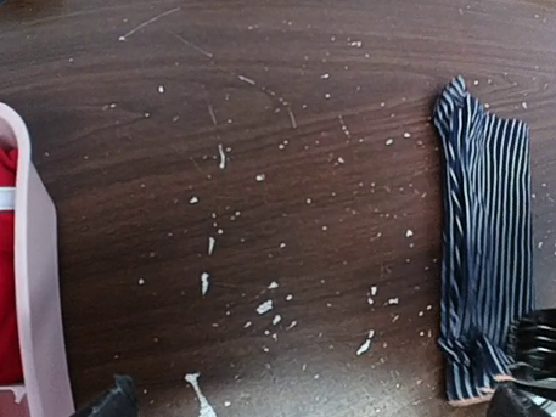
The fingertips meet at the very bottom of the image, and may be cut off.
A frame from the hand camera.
Input: State the lateral offset of the striped cloth at x=488, y=258 with respect to the gripper tips.
[A] right by 0.134 m
[B] left by 0.134 m
Output: [A] right by 0.134 m
Input: Ignoring left-right and up-down, how far ahead of the fingers along the tool axis is the striped cloth at x=488, y=258?
[A] 0.188 m
[B] 0.117 m
Output: [A] 0.188 m
